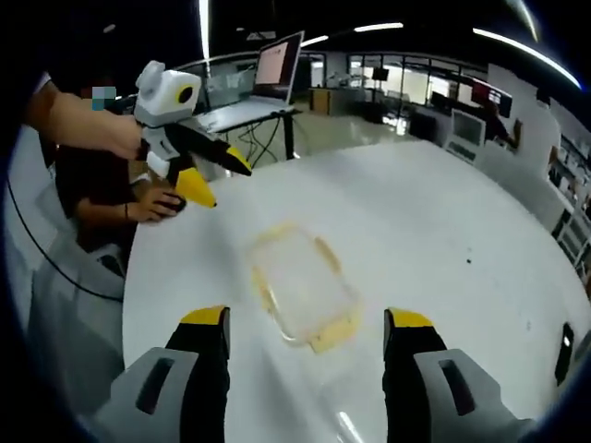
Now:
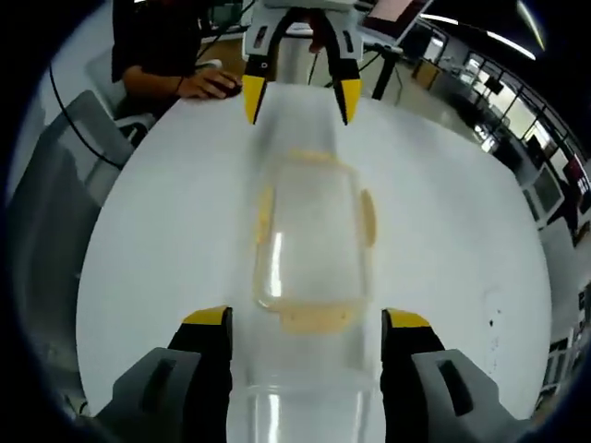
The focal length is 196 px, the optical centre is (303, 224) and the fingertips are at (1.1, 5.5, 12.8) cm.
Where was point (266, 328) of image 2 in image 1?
[306, 361]
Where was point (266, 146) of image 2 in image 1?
[232, 241]
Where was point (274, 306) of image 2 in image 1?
[300, 336]
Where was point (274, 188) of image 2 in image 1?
[256, 267]
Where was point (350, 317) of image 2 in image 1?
[354, 319]
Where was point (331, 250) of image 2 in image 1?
[316, 286]
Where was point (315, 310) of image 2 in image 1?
[329, 324]
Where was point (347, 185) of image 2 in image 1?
[304, 240]
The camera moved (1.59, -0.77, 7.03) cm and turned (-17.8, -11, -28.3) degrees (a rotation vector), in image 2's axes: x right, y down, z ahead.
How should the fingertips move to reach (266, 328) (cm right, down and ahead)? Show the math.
Same point in image 1: (306, 361)
Lens distortion: too large to triangulate
Depth by eye: about 14.6 cm
Right of the camera: about -3.1 cm
Down from the camera: about 8.7 cm
Offset = (right, down, depth) - fingertips = (-3.1, 8.7, 14.6) - (1.1, 5.5, 12.8) = (-4.2, 3.2, 1.8) cm
If I closed now, would that point be between the fingertips? no
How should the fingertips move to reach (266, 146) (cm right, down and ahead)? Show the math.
Same point in image 1: (232, 241)
Lens distortion: small
With the camera's turn undone = (232, 241) rotated by (17.8, 11, 28.3) degrees = (284, 155)
Parallax in x = 284 - 266 = 18 px
Pixels from centre = 284 - 303 = -19 px
Depth = (focal length * move right - pixels from centre * move ahead) / parallax = (196 * 1.59 - (-19) * 7.03) / 18 = (311.64 - (-133.57)) / 18 = 445.21 / 18 = 24.7 cm
Right of the camera: about -5.1 cm
Down from the camera: about -10.7 cm
Offset = (right, down, depth) - fingertips = (-5.1, -10.7, 24.7) - (1.1, 5.5, 12.8) = (-6.2, -16.2, 11.9) cm
If I closed now, would that point be between the fingertips? no
